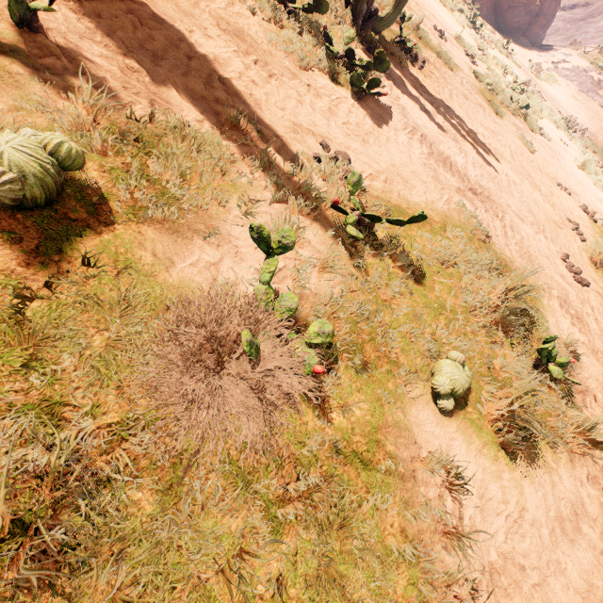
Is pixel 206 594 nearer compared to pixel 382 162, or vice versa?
pixel 206 594

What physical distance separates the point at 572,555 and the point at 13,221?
406 cm

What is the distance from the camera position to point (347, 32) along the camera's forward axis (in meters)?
4.31

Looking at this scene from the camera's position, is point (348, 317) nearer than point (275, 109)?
Yes

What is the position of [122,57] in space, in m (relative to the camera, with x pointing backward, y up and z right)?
(-2.37, 1.92, -1.41)

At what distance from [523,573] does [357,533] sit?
138 cm

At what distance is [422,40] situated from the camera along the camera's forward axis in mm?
8305

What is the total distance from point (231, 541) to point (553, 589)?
230 cm

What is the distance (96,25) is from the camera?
2.37m

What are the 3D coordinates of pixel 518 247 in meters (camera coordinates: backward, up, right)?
(-4.55, 0.82, 3.28)

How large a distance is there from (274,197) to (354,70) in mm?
3327

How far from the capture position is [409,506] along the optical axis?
1.78 meters

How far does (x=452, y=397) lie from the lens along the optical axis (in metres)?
2.41

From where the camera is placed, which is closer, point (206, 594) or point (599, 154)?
point (206, 594)

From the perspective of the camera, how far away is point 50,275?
1.38 meters

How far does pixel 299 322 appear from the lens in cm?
201

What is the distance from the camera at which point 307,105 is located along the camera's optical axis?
11.5ft

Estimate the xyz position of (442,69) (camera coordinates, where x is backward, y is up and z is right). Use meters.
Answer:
(-7.81, 6.02, 3.65)

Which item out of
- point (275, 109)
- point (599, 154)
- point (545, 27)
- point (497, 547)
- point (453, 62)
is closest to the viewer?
point (497, 547)

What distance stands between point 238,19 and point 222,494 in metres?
4.95

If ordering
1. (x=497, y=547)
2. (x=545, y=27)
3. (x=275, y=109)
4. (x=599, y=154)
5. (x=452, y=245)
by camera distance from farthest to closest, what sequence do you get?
(x=545, y=27)
(x=599, y=154)
(x=452, y=245)
(x=275, y=109)
(x=497, y=547)

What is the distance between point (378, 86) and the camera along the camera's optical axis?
157 inches

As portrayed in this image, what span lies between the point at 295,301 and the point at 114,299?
91 centimetres
